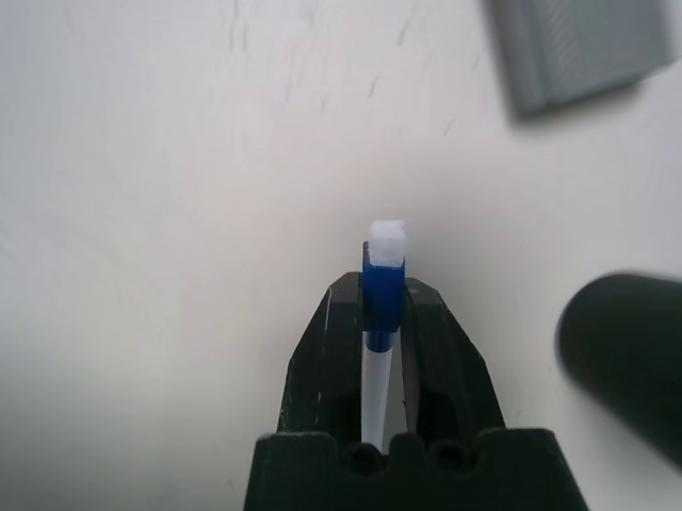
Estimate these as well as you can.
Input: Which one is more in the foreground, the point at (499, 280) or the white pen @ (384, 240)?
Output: The white pen @ (384, 240)
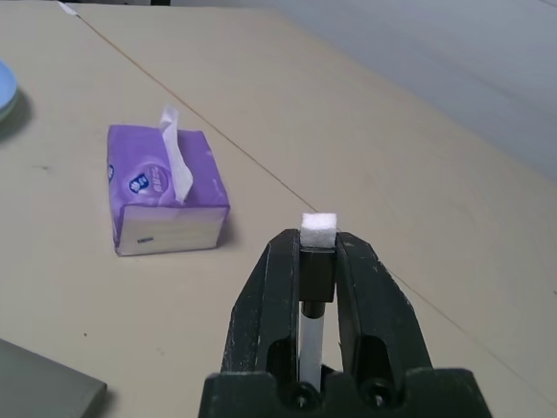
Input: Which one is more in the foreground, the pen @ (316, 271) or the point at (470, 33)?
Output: The pen @ (316, 271)
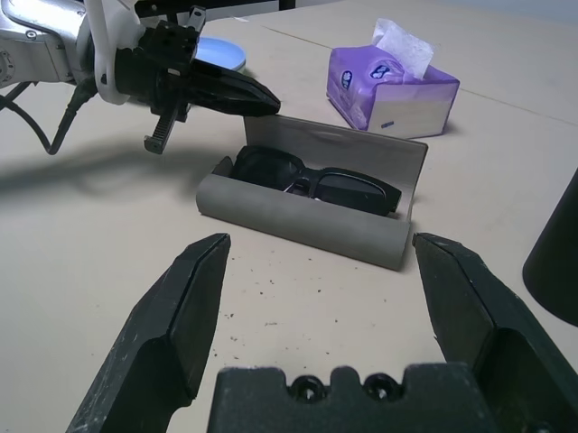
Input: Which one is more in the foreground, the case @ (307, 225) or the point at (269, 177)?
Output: The case @ (307, 225)
